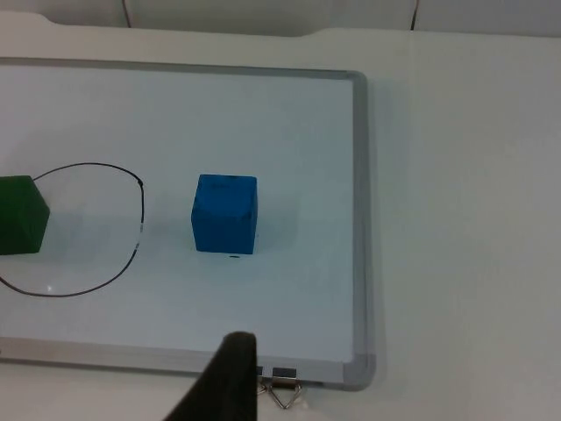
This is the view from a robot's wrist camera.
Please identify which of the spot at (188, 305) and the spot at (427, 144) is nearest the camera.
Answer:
spot at (188, 305)
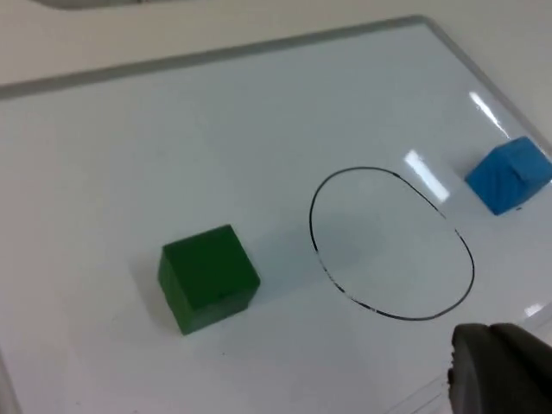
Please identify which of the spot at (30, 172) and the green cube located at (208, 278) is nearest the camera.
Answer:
green cube located at (208, 278)
